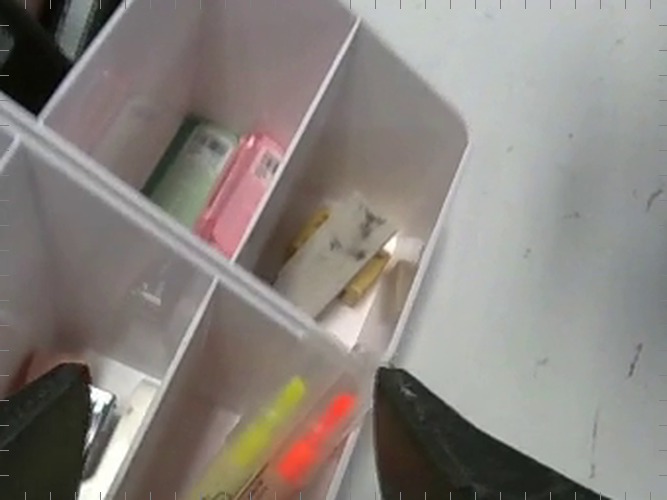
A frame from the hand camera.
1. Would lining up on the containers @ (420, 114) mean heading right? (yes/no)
yes
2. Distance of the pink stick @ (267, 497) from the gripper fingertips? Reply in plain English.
It measures 2.4 in.
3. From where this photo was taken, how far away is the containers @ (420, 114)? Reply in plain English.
I'd estimate 9.8 in.
